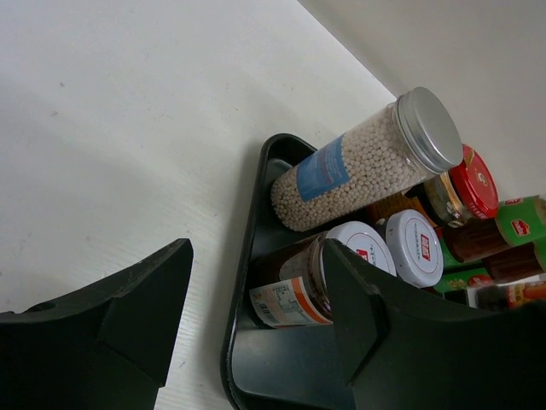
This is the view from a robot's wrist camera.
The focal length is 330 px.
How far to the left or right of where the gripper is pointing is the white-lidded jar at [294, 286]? right 2.3 centimetres
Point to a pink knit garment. pink knit garment not visible
